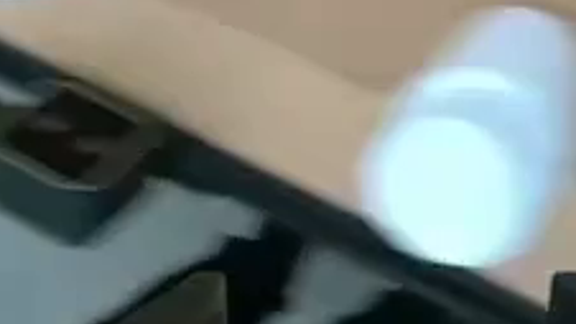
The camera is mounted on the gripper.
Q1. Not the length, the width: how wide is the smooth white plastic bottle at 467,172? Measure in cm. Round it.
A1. 4

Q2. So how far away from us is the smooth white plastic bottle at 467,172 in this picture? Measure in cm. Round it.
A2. 18

